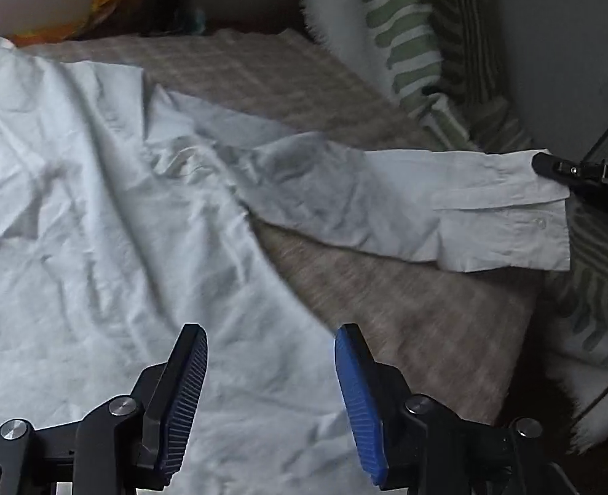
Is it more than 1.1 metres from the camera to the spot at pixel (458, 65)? No.
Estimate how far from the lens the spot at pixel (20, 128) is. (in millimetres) Somewhere near 221 millimetres.
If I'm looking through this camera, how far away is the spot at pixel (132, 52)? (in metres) Roughly 0.371 metres.
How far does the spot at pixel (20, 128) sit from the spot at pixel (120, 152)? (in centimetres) That's roughly 9.0 centimetres.
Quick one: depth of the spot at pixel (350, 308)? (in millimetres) Roughly 265 millimetres from the viewpoint.
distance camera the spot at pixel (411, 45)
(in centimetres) The spot at pixel (411, 45) sits about 55.9 centimetres away.
